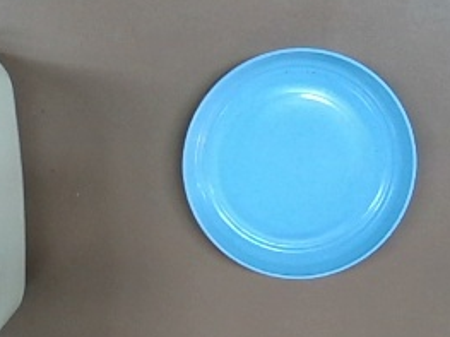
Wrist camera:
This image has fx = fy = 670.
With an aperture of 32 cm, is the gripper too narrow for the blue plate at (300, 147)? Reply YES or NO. NO
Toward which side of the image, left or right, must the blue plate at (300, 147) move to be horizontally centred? left
